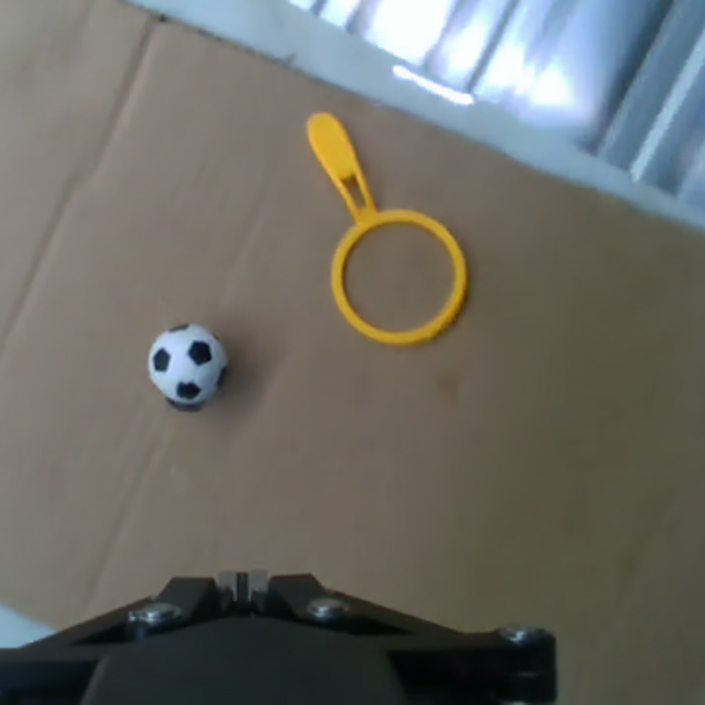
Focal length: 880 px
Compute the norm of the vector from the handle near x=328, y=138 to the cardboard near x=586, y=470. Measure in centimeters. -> 19 cm
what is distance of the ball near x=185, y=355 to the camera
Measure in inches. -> 15 in
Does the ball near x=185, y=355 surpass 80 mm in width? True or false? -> False
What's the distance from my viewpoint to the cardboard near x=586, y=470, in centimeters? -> 40 cm
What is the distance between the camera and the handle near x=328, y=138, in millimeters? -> 405 mm
